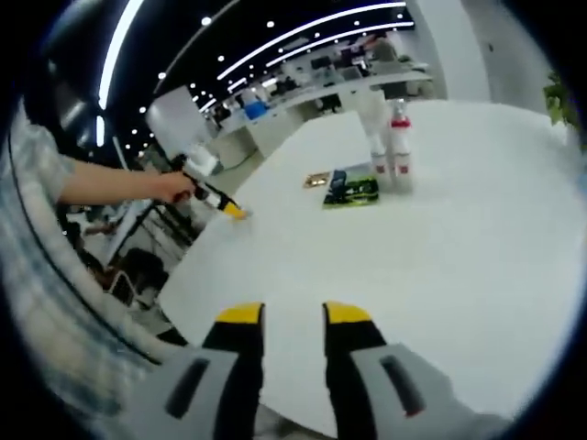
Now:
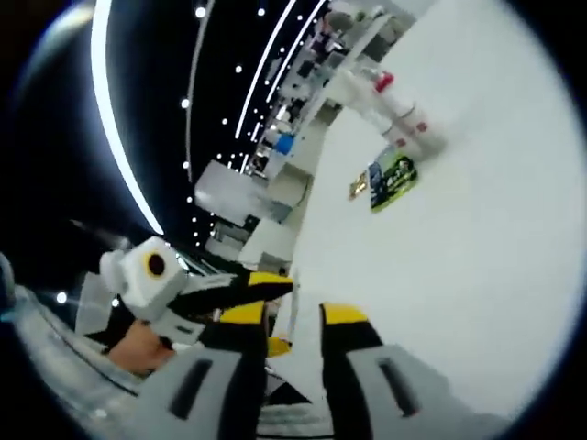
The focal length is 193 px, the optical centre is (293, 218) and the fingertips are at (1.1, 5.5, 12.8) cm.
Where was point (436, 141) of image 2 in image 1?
[407, 184]
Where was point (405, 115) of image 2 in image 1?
[400, 154]
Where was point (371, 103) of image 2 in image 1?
[380, 129]
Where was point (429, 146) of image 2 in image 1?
[400, 184]
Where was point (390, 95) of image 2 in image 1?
[399, 135]
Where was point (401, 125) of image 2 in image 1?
[390, 158]
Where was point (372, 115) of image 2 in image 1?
[375, 138]
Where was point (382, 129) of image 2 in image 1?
[375, 152]
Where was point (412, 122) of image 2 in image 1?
[399, 162]
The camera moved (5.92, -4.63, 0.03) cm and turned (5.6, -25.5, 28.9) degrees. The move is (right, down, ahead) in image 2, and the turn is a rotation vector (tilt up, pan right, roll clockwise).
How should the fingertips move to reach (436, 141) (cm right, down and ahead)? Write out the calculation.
In image 1: (407, 184)
Lens distortion: too large to triangulate
Depth ≈ 20.5 cm
Right of the camera ≈ 20.6 cm
Down from the camera ≈ -11.2 cm
From the fingertips = (right, down, depth) − fingertips = (20.6, -11.2, 20.5) − (1.1, 5.5, 12.8) = (19.5, -16.7, 7.7) cm
Would the fingertips close on that exact spot? no
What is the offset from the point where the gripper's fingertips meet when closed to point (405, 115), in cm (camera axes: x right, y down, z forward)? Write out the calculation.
In image 1: (400, 154)
Lens distortion: too large to triangulate
Depth ≈ 19.5 cm
Right of the camera ≈ 14.8 cm
Down from the camera ≈ -13.7 cm
From the fingertips = (right, down, depth) − fingertips = (14.8, -13.7, 19.5) − (1.1, 5.5, 12.8) = (13.7, -19.2, 6.7) cm
Would the fingertips close on that exact spot? no
